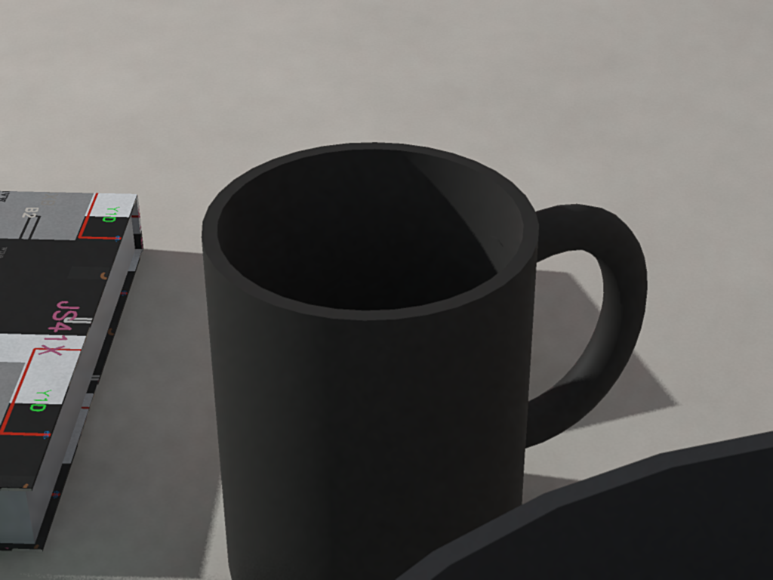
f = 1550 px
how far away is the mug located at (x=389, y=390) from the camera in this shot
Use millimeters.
283

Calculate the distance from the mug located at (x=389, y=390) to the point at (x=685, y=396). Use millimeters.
136

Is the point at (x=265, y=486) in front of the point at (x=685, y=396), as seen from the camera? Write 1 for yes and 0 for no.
1

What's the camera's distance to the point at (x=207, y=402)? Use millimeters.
394

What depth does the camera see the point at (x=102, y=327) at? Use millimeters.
412

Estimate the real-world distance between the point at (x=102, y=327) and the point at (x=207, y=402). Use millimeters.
40

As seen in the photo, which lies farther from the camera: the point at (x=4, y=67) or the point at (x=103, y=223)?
point at (x=4, y=67)

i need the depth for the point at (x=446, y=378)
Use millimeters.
286

